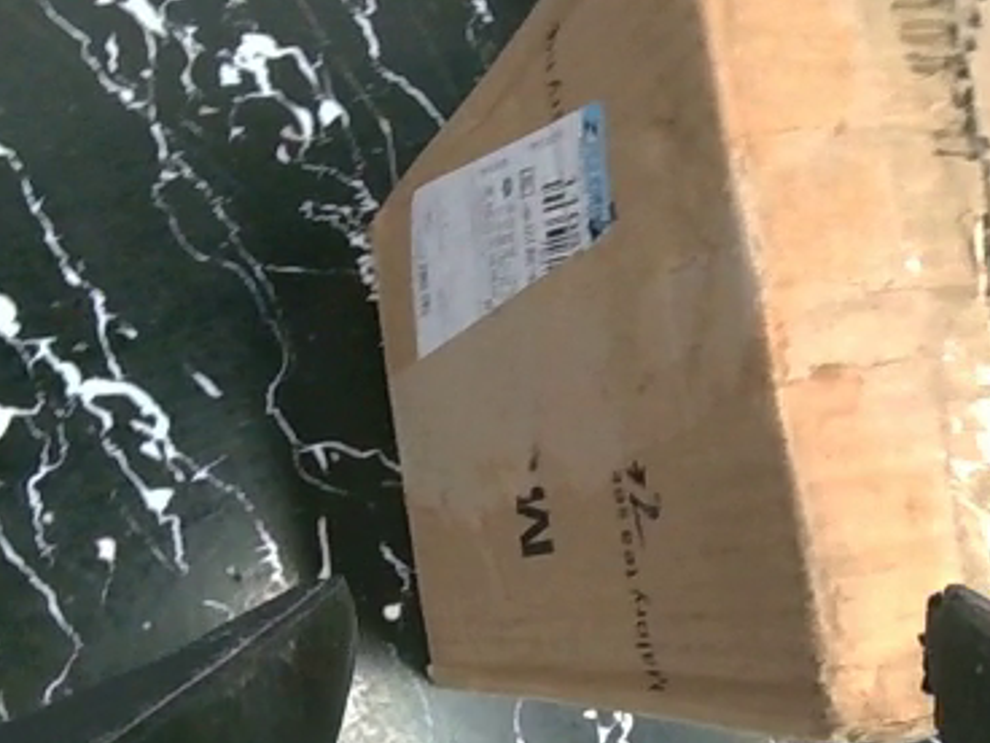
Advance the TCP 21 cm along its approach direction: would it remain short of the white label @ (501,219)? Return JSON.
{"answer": false}
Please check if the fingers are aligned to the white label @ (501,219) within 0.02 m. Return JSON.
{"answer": false}
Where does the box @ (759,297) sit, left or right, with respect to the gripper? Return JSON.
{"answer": "right"}
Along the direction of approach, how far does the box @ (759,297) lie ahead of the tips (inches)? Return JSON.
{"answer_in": 1.9}
